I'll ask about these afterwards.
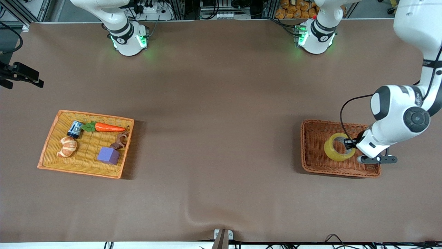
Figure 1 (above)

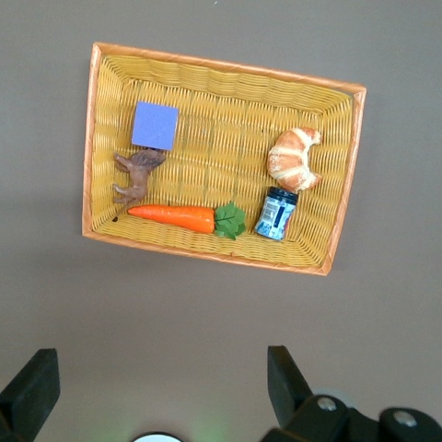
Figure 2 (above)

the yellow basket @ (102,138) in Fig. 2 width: 398 millimeters
